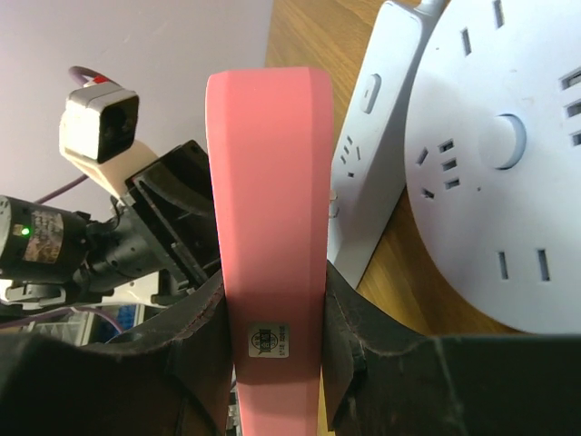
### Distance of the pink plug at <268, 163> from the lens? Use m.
0.090 m.

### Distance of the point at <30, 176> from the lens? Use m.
0.686 m.

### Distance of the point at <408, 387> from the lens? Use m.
0.041 m.

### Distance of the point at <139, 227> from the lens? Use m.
0.251 m.

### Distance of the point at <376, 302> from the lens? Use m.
0.218 m.

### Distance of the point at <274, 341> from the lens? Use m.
0.116 m.

